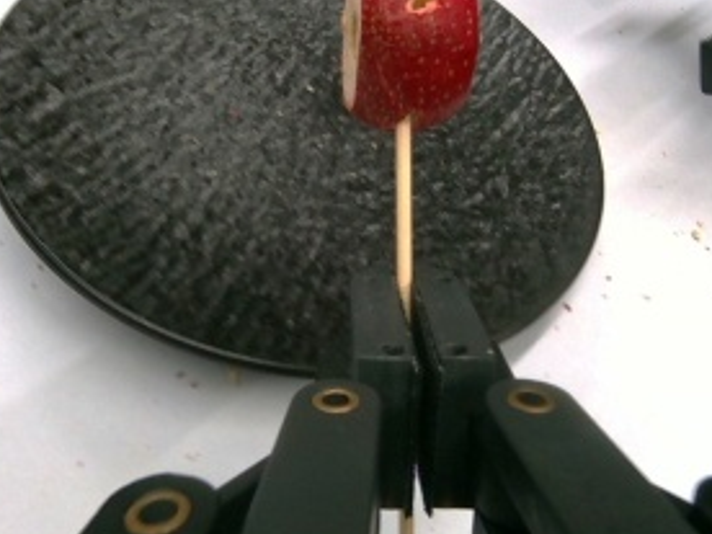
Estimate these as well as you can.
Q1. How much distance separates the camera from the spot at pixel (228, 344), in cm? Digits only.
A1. 13.7

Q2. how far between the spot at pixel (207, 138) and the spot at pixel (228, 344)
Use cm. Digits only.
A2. 8.2

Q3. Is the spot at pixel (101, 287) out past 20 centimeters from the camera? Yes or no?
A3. No.

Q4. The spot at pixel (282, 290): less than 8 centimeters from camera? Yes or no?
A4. No.

